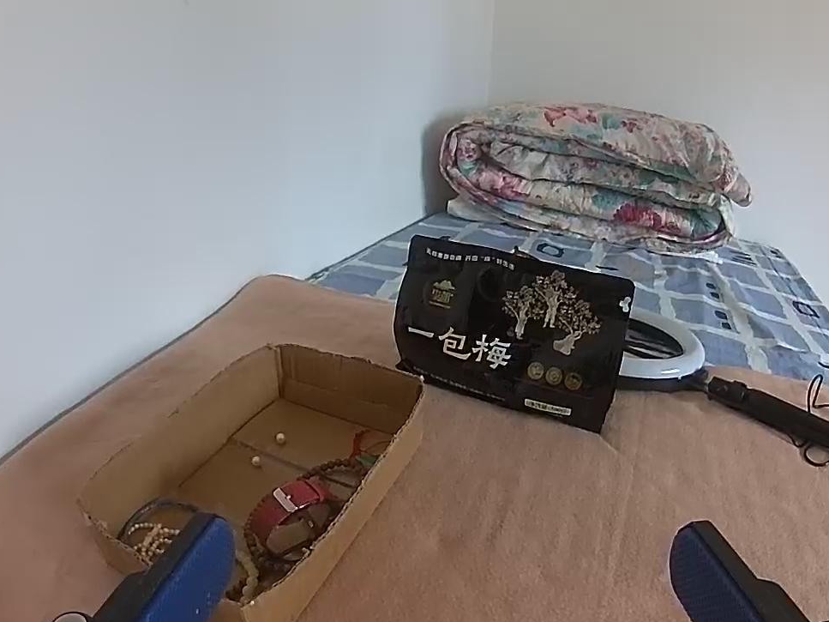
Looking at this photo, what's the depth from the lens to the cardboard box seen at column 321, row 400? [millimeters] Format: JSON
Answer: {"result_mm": 495}
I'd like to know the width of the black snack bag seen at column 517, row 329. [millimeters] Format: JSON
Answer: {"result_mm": 150}
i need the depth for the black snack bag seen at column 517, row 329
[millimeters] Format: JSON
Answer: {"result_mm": 517}
